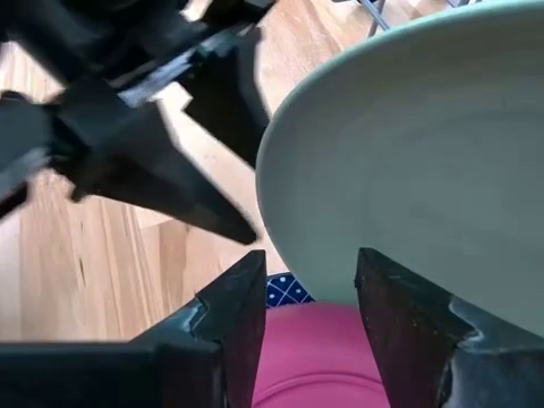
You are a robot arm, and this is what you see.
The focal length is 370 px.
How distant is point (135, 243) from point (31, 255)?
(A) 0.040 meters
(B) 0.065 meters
B
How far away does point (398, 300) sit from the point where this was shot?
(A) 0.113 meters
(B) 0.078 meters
B
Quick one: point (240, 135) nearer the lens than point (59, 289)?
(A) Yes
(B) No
A
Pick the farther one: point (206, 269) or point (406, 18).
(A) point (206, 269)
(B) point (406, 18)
B
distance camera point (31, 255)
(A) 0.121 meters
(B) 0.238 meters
B
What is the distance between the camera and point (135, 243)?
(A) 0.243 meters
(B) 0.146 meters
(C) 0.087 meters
A
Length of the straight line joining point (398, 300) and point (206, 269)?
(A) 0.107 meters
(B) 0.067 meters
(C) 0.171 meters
C
